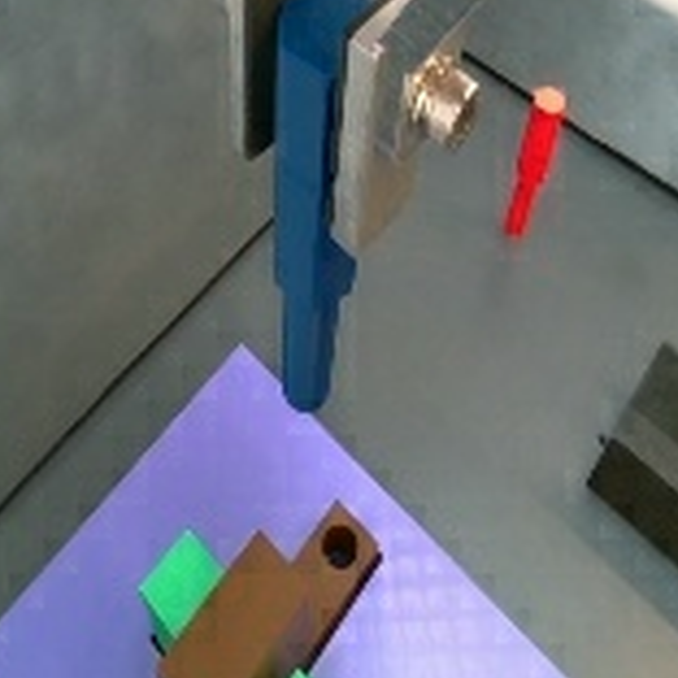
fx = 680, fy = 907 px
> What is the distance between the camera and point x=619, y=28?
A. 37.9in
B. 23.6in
B.
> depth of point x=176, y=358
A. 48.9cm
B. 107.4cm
A.
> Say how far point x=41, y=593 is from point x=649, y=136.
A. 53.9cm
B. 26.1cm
A.
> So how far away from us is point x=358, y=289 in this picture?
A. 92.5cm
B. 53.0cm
B.
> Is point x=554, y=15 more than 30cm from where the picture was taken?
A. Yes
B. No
A.
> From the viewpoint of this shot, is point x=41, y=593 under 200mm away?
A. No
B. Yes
A.
